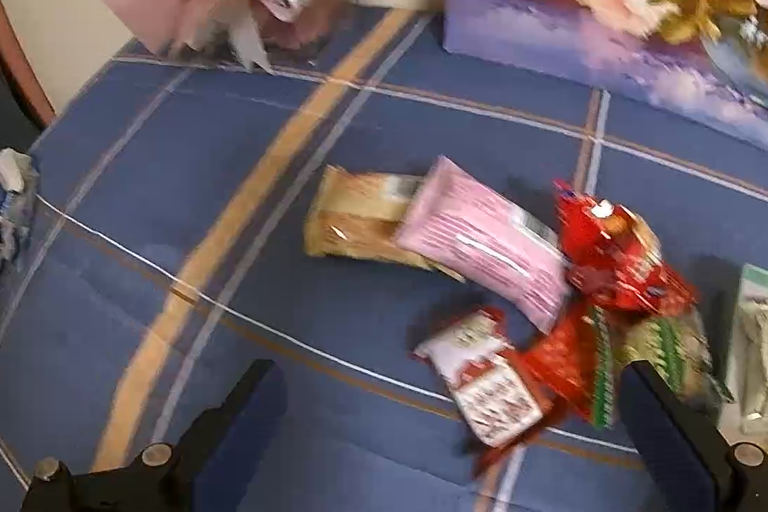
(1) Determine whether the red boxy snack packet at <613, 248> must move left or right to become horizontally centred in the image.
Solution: Left
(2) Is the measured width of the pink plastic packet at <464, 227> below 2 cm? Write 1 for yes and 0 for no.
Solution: 0
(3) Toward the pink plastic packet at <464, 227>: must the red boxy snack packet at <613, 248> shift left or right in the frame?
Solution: Left
